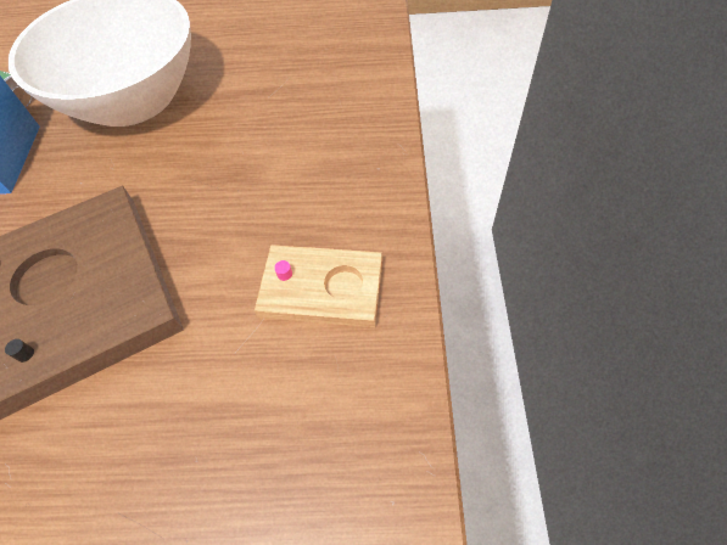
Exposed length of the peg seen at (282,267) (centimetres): 0.8 centimeters
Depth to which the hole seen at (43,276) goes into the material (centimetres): 0.7 centimeters
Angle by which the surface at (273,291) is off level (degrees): 0°
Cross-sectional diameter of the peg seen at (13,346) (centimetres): 0.9 centimeters
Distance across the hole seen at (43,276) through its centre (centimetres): 3.7 centimeters
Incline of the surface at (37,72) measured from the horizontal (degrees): 65°
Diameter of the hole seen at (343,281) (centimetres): 2.1 centimeters
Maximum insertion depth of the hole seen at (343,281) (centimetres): 0.7 centimeters
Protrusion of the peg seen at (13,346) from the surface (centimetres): 1.0 centimeters
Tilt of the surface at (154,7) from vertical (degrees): 18°
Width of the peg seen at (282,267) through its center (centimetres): 0.9 centimeters
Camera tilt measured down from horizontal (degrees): 59°
